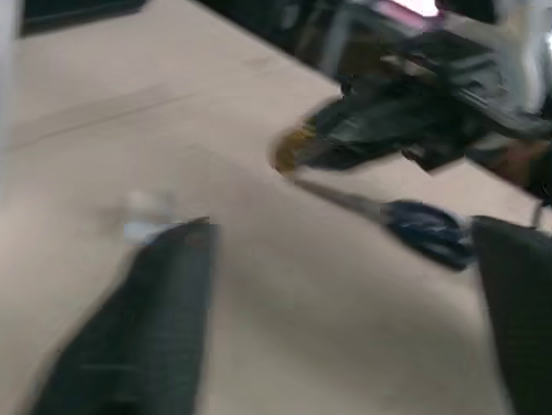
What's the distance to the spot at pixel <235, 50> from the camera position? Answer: 63.8 centimetres
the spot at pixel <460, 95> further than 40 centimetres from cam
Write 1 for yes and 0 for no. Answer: 0
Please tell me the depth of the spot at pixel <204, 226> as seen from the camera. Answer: 10.0 centimetres
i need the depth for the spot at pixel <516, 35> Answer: 24.6 centimetres
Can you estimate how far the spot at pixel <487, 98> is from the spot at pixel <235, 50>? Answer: 43.1 centimetres
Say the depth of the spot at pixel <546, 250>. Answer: 8.2 centimetres
